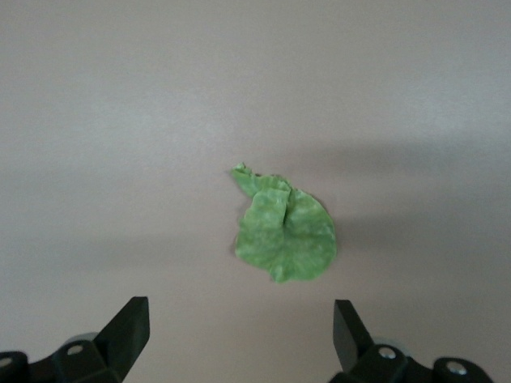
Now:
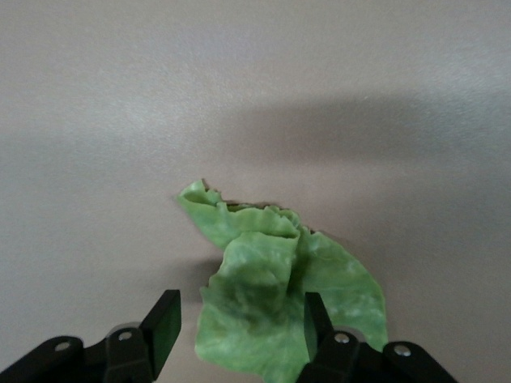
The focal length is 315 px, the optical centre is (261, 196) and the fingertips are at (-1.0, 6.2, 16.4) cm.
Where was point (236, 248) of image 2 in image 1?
[259, 196]
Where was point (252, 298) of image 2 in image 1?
[266, 221]
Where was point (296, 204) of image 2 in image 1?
[290, 175]
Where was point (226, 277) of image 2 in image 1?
[253, 211]
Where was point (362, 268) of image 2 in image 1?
[321, 208]
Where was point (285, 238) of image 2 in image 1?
[283, 191]
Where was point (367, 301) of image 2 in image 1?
[325, 227]
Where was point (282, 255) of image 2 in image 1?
[282, 199]
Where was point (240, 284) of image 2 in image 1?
[259, 215]
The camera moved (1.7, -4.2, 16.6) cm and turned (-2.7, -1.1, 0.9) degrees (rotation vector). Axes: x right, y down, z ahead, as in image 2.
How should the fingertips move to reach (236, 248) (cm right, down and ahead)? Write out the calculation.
Same point in image 1: (259, 196)
Lens distortion: small
Corrected for the turn = (259, 196) rotated by (2.7, 1.1, -0.9) degrees = (265, 181)
Parallax in y = 181 − 248 = -67 px
Pixels from centre = 181 − 196 = -15 px
Depth = (focal length × move down − pixels from centre × move ahead) ÷ parallax = (315 × (-4.2) − (-15) × 16.6) ÷ (-67) = (-1323 − (-249)) ÷ (-67) = -1074 ÷ (-67) = 16.0 cm
Right of the camera = (x − centre x) × depth ÷ focal length = (236 − 261) × 16.0 ÷ 315 = -1.3 cm
Down from the camera = (y − centre y) × depth ÷ focal length = (248 − 196) × 16.0 ÷ 315 = 2.6 cm
Offset = (right, down, depth) − fingertips = (-1.3, 2.6, 16.0) − (-1.0, 6.2, 16.4) = (-0.3, -3.6, -0.4) cm
Is that point where the fingertips would close? no
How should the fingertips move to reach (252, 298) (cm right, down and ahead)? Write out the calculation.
Same point in image 1: (266, 221)
Lens distortion: small
Corrected for the turn = (266, 221) rotated by (2.7, 1.1, -0.9) degrees = (272, 206)
Parallax in y = 206 − 298 = -92 px
Pixels from centre = 206 − 196 = 10 px
Depth = (focal length × move down − pixels from centre × move ahead) ÷ parallax = (315 × (-4.2) − 10 × 16.6) ÷ (-92) = (-1323 − 166) ÷ (-92) = -1489 ÷ (-92) = 16.2 cm
Right of the camera = (x − centre x) × depth ÷ focal length = (252 − 261) × 16.2 ÷ 315 = -0.5 cm
Down from the camera = (y − centre y) × depth ÷ focal length = (298 − 196) × 16.2 ÷ 315 = 5.2 cm
Offset = (right, down, depth) − fingertips = (-0.5, 5.2, 16.2) − (-1.0, 6.2, 16.4) = (0.5, -1.0, -0.2) cm
Is that point where the fingertips would close? yes
